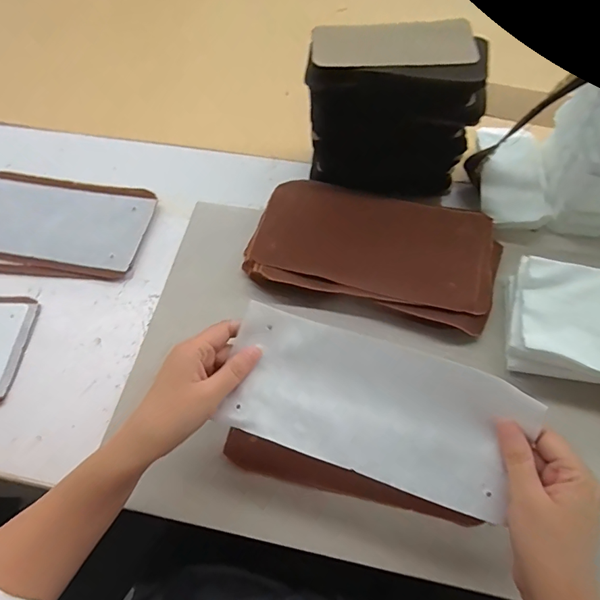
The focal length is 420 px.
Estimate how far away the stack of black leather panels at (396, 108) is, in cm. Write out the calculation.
Endpoints: (304, 82), (486, 82)
Physical size ≈ 21.6 cm
Apparent size = 486 − 304 = 182 px
Distance = focal length × physical size ÷ apparent size = 420 × 21.6 ÷ 182 = 49.8 cm
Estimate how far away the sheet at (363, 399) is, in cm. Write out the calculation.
Endpoints: (242, 320), (536, 437)
Physical size ≈ 25.7 cm
Apparent size = √((536 − 242)² + (437 − 320)²) = 316 px
Distance = focal length × physical size ÷ apparent size = 420 × 25.7 ÷ 316 = 34.2 cm
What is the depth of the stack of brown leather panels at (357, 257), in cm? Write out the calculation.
Endpoints: (261, 218), (495, 279)
Physical size ≈ 28.6 cm
Apparent size = √((495 − 261)² + (279 − 218)²) = 242 px
Distance = focal length × physical size ÷ apparent size = 420 × 28.6 ÷ 242 = 49.6 cm
